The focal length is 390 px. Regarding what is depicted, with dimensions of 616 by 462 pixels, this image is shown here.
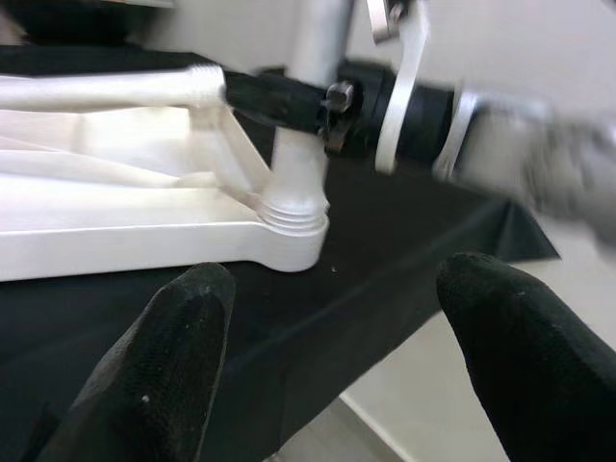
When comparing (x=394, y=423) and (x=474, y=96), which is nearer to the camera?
(x=474, y=96)

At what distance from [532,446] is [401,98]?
19.7cm

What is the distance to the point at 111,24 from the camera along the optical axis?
2.967 ft

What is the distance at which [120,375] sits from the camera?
61 millimetres

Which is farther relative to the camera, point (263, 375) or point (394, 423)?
point (394, 423)

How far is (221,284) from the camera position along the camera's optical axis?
0.090m

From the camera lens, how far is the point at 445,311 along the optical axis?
9.9 centimetres

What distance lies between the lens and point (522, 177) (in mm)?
218

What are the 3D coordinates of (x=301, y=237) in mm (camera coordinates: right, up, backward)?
(-9, -6, -327)

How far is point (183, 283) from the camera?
83mm

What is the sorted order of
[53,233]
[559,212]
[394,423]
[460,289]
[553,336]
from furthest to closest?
[394,423] → [53,233] → [559,212] → [460,289] → [553,336]

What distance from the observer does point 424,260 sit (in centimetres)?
42.2

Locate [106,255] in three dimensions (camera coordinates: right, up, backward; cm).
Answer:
(-15.3, -1.9, -29.3)

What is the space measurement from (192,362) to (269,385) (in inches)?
9.35

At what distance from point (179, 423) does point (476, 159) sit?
217mm

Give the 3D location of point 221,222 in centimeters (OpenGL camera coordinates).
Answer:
(-7.2, 0.5, -31.6)

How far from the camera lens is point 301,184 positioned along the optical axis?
0.305 metres

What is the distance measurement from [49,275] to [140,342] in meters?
0.274

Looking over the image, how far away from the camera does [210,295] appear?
82 mm

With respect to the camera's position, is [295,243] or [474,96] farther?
[295,243]

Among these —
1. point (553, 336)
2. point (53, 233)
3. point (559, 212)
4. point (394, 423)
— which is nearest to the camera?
point (553, 336)

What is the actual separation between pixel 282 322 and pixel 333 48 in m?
0.193

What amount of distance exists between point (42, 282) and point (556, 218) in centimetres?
34.2
